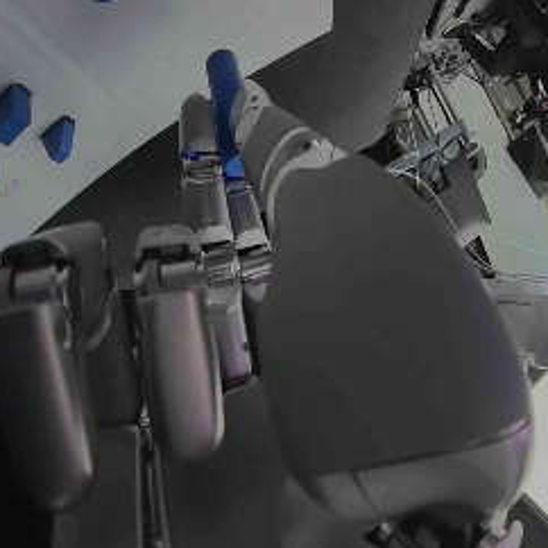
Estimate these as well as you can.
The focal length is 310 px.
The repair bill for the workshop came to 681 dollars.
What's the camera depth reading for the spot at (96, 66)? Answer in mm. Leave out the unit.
138
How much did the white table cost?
The photo can't tell me what the table cost.
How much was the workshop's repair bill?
681 dollars
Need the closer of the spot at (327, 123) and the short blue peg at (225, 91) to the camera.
short blue peg at (225, 91)
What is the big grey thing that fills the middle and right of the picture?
It is part of a robotic hand.
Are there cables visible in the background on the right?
Yes, there are several cables on the right side.
